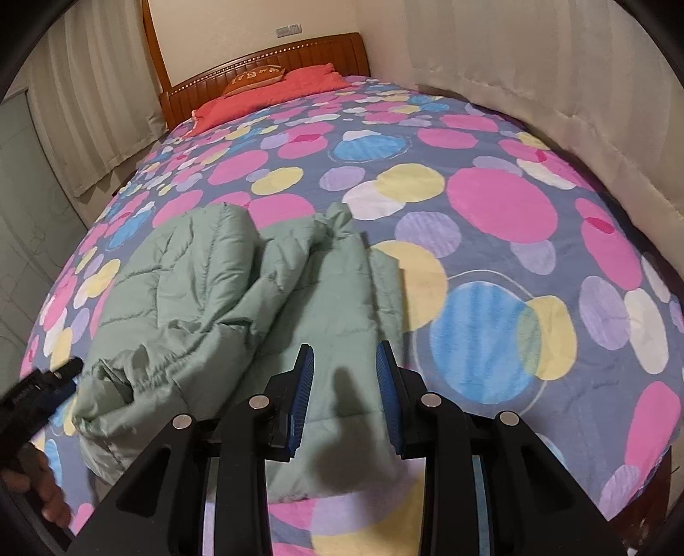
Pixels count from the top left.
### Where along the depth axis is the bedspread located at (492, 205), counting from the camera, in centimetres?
Its depth is about 29.1cm.

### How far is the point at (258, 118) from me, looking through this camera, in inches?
Looks like 34.9in.

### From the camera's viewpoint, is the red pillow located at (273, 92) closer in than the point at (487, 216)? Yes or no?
no

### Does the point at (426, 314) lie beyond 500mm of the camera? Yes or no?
no

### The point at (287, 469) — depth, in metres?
0.128m from the camera.

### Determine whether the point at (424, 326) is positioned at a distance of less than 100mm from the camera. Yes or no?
no

